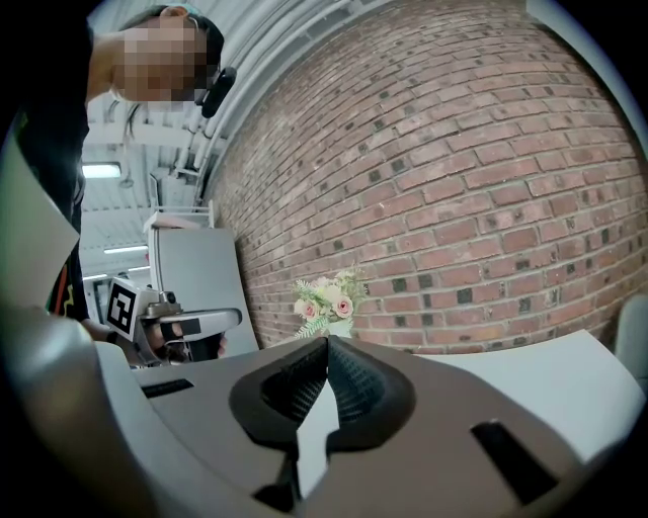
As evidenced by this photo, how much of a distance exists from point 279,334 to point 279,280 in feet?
1.21

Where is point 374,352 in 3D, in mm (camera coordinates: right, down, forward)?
(28, 54, 79)

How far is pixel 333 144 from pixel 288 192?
1.038ft

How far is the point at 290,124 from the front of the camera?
2.223ft

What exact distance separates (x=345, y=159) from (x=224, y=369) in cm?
63.7

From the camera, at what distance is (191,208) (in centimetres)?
132.3

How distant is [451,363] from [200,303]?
1.21 metres

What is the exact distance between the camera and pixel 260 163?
86.6 centimetres

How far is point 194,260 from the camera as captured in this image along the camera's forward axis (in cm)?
79.0

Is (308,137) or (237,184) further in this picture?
(237,184)

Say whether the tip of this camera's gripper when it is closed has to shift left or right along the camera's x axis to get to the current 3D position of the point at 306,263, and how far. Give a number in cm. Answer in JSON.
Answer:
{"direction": "left", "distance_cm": 8.2}

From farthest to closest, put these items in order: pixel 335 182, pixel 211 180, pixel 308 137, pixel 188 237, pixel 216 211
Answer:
pixel 211 180
pixel 216 211
pixel 188 237
pixel 308 137
pixel 335 182

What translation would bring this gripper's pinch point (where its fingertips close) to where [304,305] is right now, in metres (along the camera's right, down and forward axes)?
(-0.042, 0.049, 0.228)

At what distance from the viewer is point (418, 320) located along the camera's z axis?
41.6cm

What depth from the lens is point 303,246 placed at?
68.5 cm

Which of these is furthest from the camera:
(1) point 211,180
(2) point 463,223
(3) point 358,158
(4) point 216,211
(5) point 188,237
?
(1) point 211,180

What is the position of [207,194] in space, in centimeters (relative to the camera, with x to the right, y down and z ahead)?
(-179.0, -97.8, 186.8)

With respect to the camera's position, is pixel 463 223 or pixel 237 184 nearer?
pixel 463 223

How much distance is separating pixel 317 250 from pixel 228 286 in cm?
72.6

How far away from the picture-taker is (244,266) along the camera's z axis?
3.627ft

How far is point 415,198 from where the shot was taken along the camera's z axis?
0.39 meters

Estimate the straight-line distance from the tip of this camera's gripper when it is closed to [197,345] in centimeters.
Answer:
21.1

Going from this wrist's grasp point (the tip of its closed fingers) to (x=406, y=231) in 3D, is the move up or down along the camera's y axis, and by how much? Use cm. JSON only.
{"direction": "up", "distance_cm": 13.8}

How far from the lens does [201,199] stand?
6.588ft

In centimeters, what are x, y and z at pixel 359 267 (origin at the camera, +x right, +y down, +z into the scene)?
(11.7, 2.7, 52.5)

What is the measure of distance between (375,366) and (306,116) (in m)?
0.95

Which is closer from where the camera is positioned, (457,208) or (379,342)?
(457,208)
